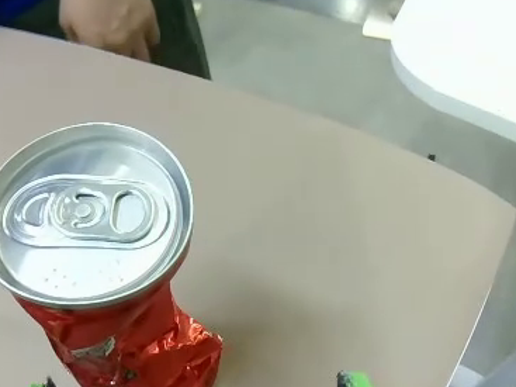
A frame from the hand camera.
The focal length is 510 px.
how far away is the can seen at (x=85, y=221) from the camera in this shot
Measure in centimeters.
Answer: Roughly 11.5 cm.
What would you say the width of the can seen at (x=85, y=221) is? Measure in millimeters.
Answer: Looks like 46 mm.
